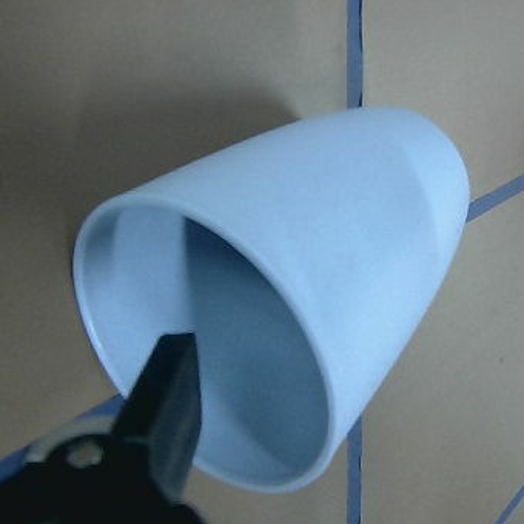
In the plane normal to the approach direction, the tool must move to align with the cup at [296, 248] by 0.9 inches to the left and 0.9 inches up.
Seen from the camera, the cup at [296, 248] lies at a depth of 6.1 inches.
